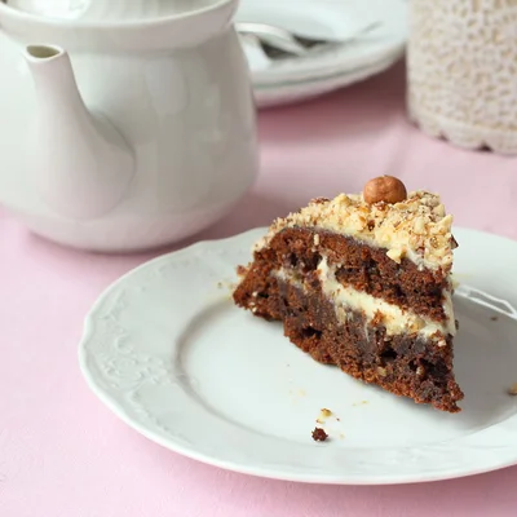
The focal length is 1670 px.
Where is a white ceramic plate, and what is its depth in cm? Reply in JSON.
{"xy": [371, 431], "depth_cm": 55.6}
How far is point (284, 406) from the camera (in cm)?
57.0
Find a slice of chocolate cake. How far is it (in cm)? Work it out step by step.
Location: (363, 287)
Endpoints: (278, 220), (462, 393)
Size in pixels = √((462 - 278)² + (393 - 220)²) = 253 px
Actual size ≈ 9.0 cm
Depth = focal length × actual size / size in pixels = 1670 × 9.0 / 253 = 59.4 cm
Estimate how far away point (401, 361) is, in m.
0.586
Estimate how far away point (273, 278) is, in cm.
62.9
